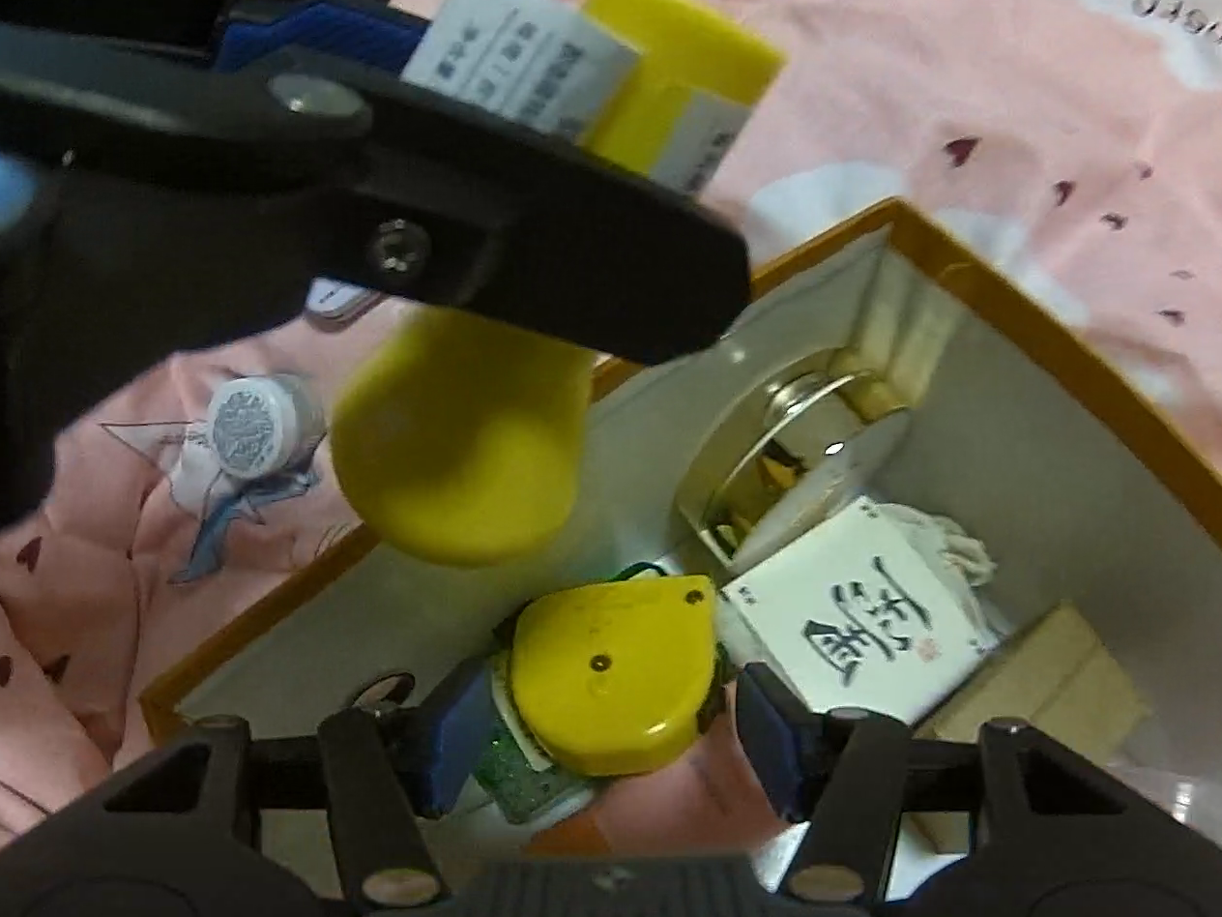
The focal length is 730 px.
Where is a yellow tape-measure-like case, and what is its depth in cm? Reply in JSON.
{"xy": [619, 672], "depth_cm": 17.3}
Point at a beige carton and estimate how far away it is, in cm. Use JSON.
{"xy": [1034, 687], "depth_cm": 16.6}
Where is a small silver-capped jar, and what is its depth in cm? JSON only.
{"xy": [256, 426], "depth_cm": 25.9}
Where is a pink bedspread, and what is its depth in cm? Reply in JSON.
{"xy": [1112, 145], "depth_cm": 23.7}
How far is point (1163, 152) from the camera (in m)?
0.27
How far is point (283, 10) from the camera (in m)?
0.07
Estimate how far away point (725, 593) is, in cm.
21.6
